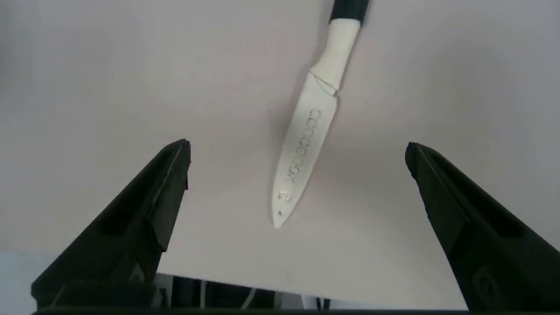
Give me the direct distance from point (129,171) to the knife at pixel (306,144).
144mm

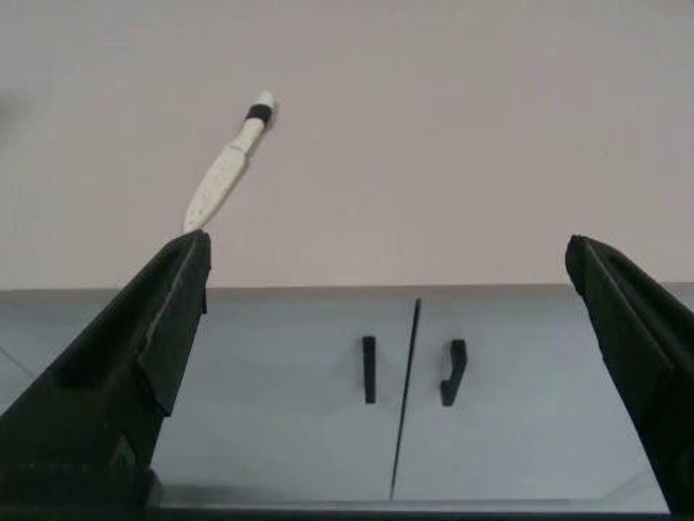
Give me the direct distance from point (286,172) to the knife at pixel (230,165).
50mm

